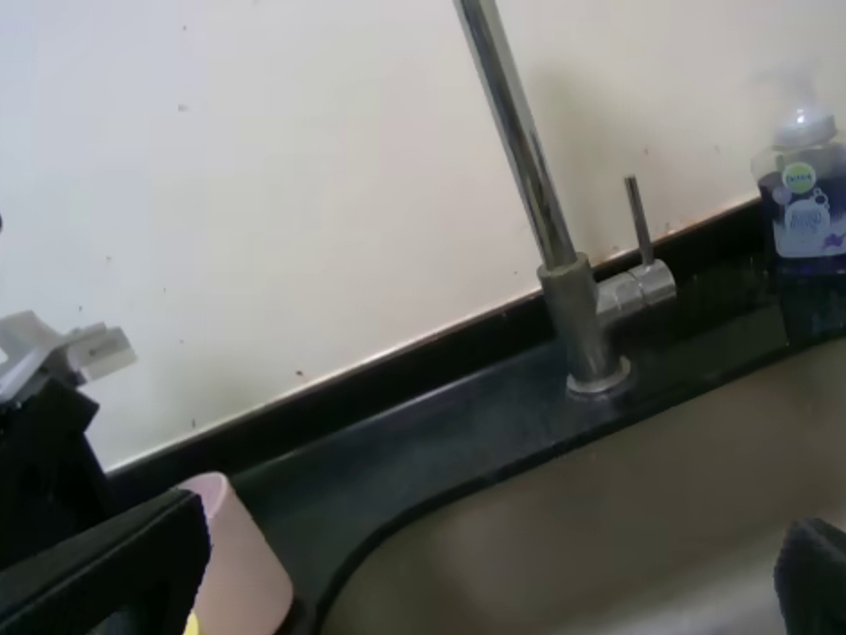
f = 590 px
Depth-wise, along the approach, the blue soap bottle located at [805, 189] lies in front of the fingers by 30 centimeters.
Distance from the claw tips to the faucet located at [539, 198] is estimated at 26 centimeters.
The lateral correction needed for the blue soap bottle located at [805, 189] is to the right.
